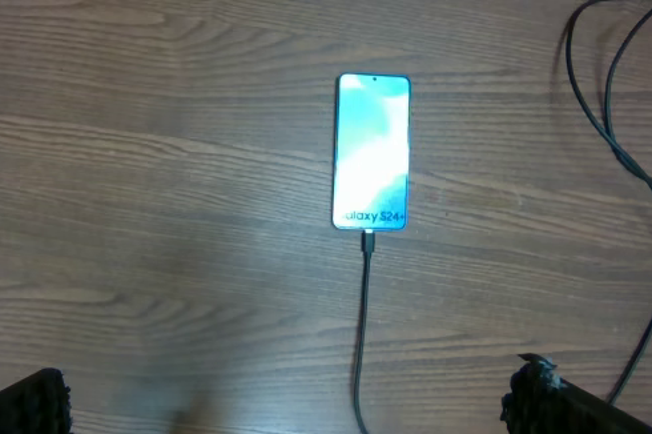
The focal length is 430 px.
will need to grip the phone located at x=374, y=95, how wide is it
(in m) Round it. 0.08
